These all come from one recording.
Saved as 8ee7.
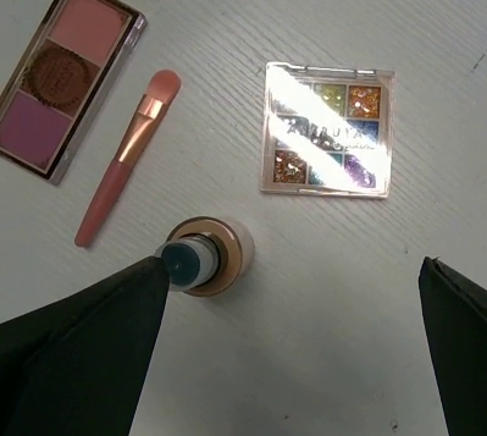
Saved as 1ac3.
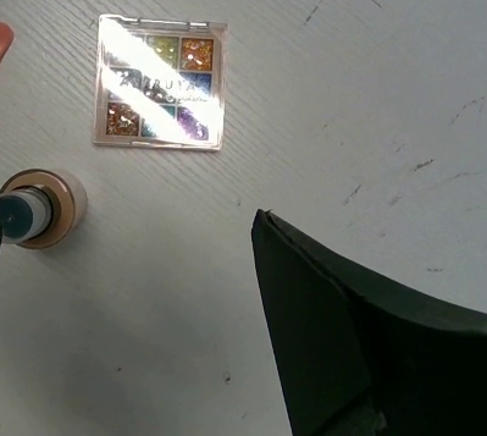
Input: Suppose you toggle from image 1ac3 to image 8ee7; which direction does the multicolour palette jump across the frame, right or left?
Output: right
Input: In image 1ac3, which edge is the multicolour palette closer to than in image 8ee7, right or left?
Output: left
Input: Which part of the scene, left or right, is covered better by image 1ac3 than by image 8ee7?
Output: right
